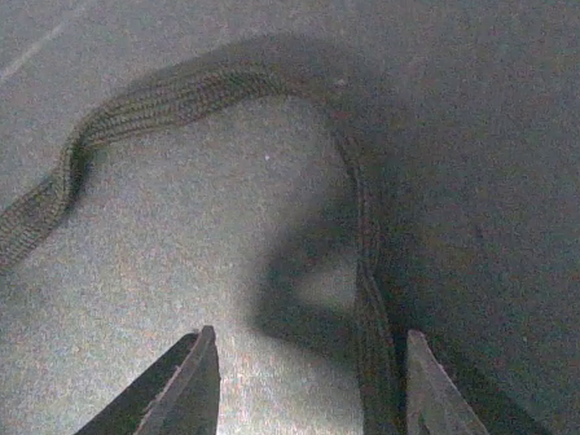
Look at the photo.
Estimate how far pixel (x=462, y=5) lies from pixel (x=42, y=363) in the physical scene. Measure in mm. 126 mm
From the camera, how far is pixel (x=452, y=269)? Measure in mm. 95 mm
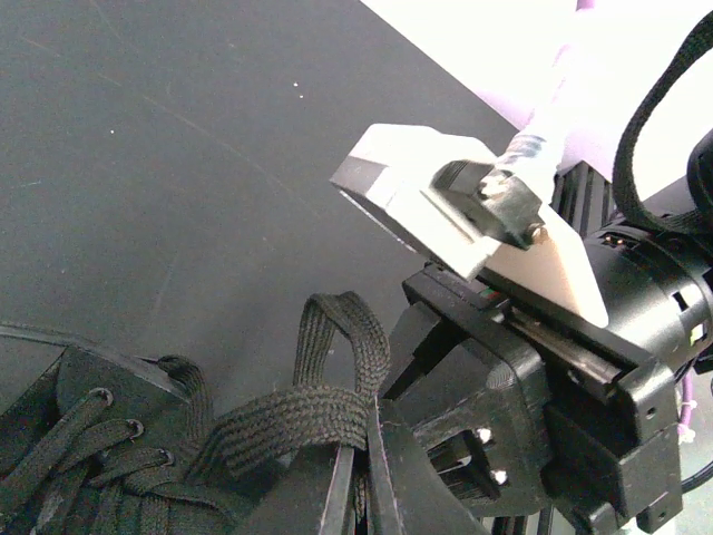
Estimate how far pixel (x=476, y=448) lies from pixel (x=646, y=416) in the physical scene. Measure in mm. 46 mm
From the camera, how far is pixel (x=390, y=210)? Measure in mm. 108 mm
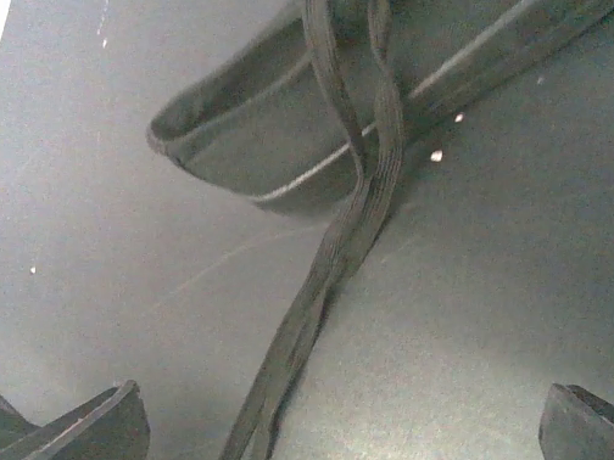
Estimate how far pixel (x=602, y=433) lies from pixel (x=530, y=239) in the physical scene. Measure in mm. 106 mm
From the camera, how far is pixel (x=602, y=433)? Measure in mm. 69 mm
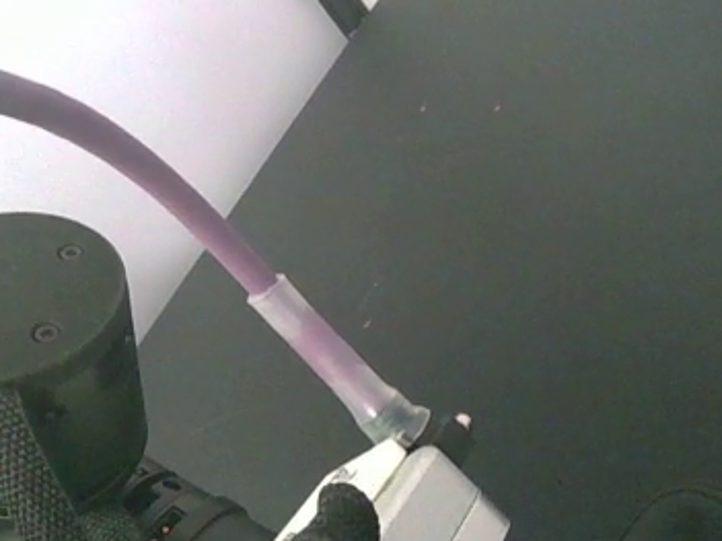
Estimate how far pixel (x=87, y=428) lies from pixel (x=93, y=243) in the physical scene. Measure in mm. 44 mm
From the camera, how far is pixel (x=624, y=467)? Measure in mm. 387 mm
